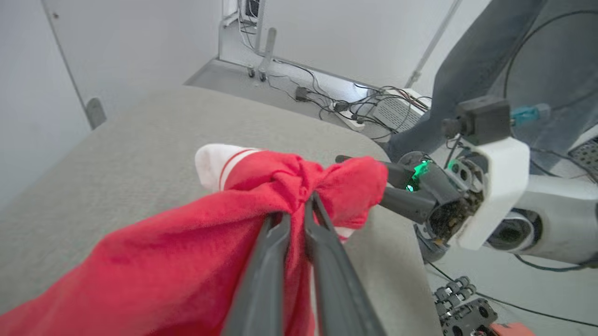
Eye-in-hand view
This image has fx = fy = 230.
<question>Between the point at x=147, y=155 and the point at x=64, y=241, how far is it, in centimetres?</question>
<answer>around 13.2 centimetres</answer>
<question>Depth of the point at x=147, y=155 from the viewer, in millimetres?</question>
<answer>around 309 millimetres</answer>
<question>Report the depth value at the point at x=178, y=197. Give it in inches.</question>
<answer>around 10.6 inches</answer>
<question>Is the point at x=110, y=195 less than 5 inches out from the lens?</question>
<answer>no</answer>
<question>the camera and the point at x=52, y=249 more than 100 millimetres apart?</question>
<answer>yes</answer>
